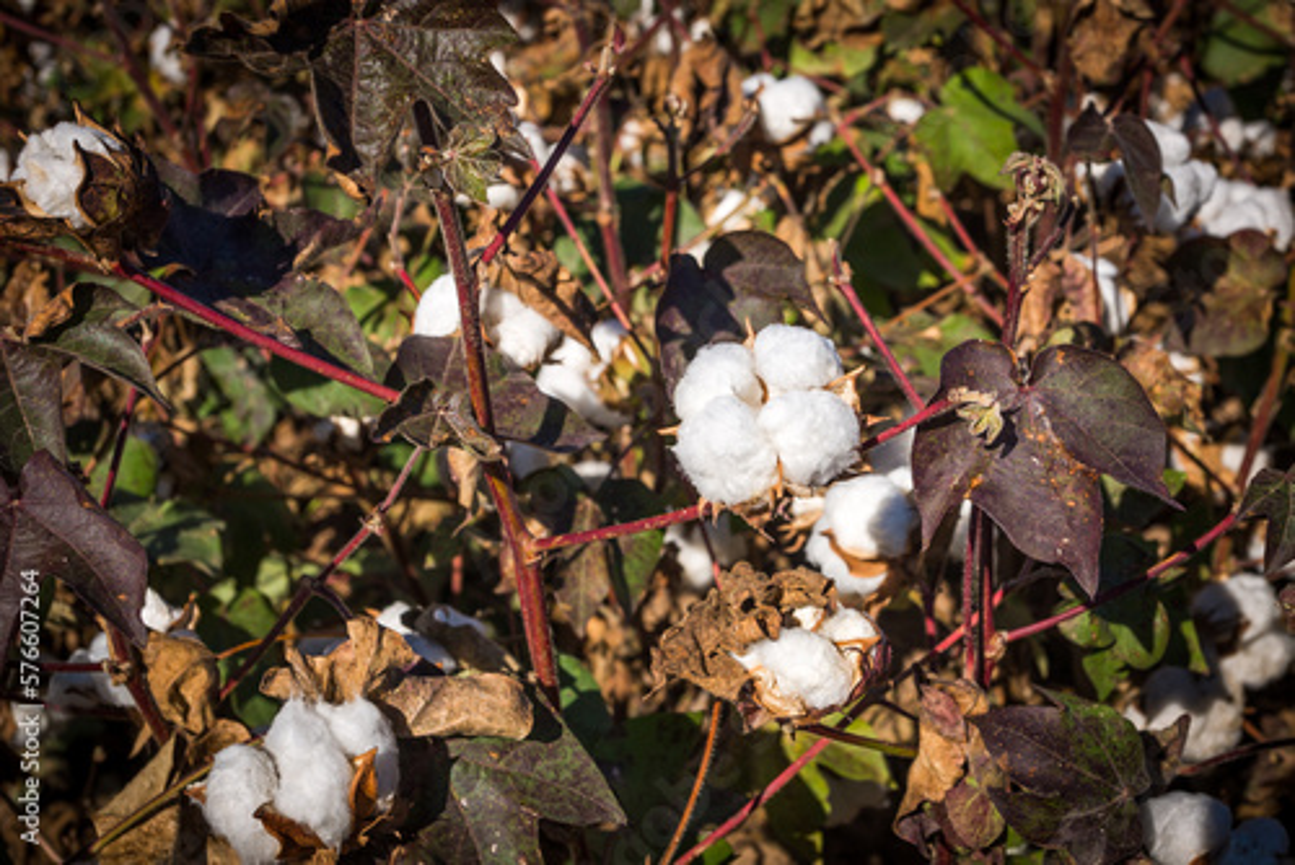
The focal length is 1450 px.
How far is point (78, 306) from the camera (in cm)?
50.1
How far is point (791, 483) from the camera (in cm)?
46.4
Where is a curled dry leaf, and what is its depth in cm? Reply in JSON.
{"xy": [182, 682], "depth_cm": 52.3}
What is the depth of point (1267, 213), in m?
0.759
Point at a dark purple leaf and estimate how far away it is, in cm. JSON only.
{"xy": [1037, 449], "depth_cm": 47.2}
